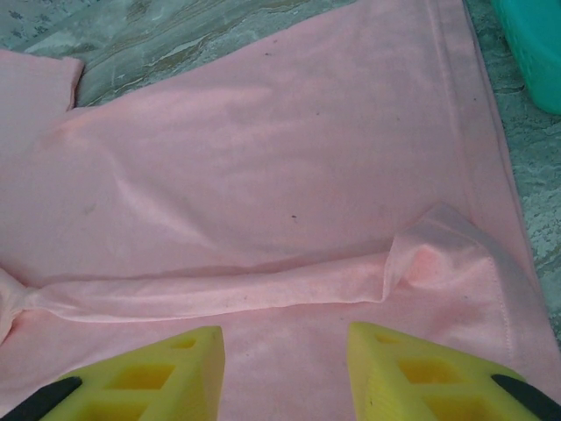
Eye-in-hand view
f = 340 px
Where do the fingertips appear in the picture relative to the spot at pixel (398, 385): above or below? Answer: Above
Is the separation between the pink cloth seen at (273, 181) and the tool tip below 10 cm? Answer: No
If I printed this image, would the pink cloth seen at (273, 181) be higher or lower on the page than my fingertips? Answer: Higher
